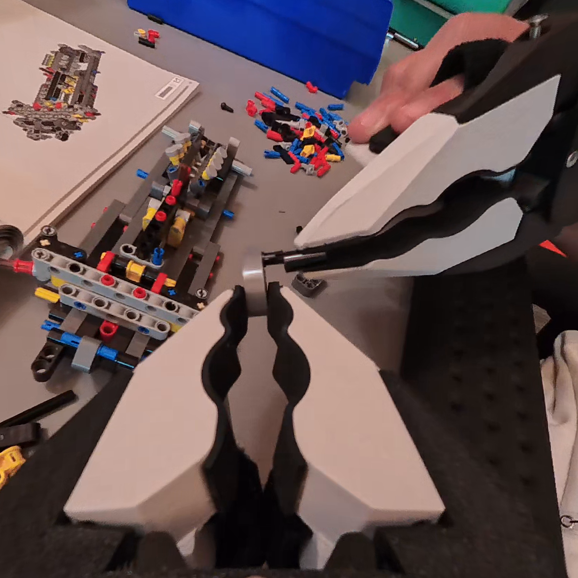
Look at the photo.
Between the spot at [215, 558] and the spot at [307, 577], which is nearer the lens?
1. the spot at [307, 577]
2. the spot at [215, 558]
Answer: 1. the spot at [307, 577]
Depth estimate for the black pin at [280, 259], please.
1. 14.6 centimetres
2. 31.6 centimetres
Answer: 1. 14.6 centimetres
Checking: how far is the part-built chassis at [147, 258] from my camera right now?
1. 13.0 centimetres
2. 47.2 centimetres
3. 30.7 centimetres
4. 20.0 centimetres
Answer: 4. 20.0 centimetres
Estimate the camera's range to the spot at [552, 87].
1. 14.6 centimetres
2. 27.8 centimetres
Answer: 1. 14.6 centimetres
If I'm looking through this camera, how far away is the spot at [375, 358]?
1. 7.1 centimetres
2. 3.8 centimetres
3. 13.3 centimetres
4. 24.8 centimetres
Answer: 4. 24.8 centimetres
Tell me how far it is between the spot at [289, 323] and the part-built chassis at [147, 258].
1. 5.5 centimetres
2. 11.6 centimetres
3. 2.6 centimetres
Answer: 2. 11.6 centimetres
How far from the camera would you say the spot at [127, 408] is?
1. 7.9 centimetres
2. 4.3 centimetres
Answer: 1. 7.9 centimetres
How far does the spot at [127, 408] sit from the black pin at [280, 259]?
1. 5.2 centimetres
2. 21.0 centimetres
3. 8.3 centimetres
4. 13.2 centimetres
Answer: 3. 8.3 centimetres
